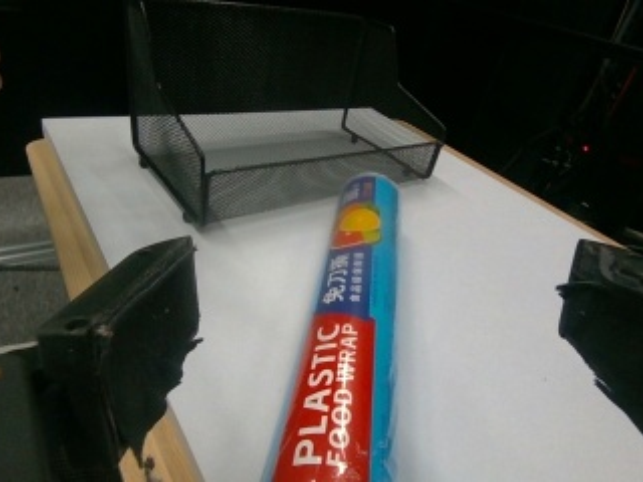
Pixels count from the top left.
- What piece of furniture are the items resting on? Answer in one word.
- Table
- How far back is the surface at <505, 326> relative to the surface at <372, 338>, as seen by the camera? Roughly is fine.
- Roughly 0.12 m.
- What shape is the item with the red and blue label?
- A long cylinder
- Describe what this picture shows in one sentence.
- A blue and red roll of plastic food wrap lies on a white tabletop in front of a black mesh organizer, with dark gripper fingers at the left and right edges.
